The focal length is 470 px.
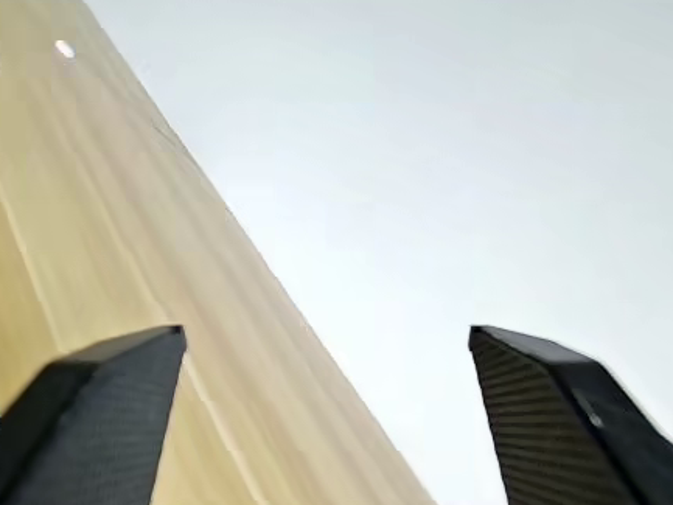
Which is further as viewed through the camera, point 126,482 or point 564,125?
point 564,125

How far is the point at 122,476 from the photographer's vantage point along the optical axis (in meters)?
0.068

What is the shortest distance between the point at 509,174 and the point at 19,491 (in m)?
0.614

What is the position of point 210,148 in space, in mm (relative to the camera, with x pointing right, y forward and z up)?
(-188, 705, 155)

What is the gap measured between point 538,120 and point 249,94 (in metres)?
0.374

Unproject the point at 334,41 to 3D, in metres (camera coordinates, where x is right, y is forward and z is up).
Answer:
(-0.005, 0.660, 0.277)

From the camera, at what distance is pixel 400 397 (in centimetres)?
62.9

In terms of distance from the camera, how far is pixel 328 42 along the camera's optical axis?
0.662 meters

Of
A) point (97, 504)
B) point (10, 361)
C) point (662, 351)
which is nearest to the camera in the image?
point (97, 504)

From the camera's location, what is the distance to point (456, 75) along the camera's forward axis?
2.034 feet

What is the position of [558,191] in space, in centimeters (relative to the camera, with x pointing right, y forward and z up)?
(25.3, 58.9, 6.7)

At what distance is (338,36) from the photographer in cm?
66.0

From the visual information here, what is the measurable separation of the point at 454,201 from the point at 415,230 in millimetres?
58

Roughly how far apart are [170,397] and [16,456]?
3.8cm

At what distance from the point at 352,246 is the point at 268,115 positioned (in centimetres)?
22.0

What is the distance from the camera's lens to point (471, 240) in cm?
61.4

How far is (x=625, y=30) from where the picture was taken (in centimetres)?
57.7

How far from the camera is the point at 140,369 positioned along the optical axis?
3.02 inches

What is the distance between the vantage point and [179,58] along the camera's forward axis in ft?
2.355

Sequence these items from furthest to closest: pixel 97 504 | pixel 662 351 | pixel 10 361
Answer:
pixel 662 351 > pixel 10 361 > pixel 97 504

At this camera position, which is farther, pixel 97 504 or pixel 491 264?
pixel 491 264

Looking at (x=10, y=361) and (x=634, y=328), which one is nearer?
(x=10, y=361)

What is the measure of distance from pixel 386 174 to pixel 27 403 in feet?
1.970
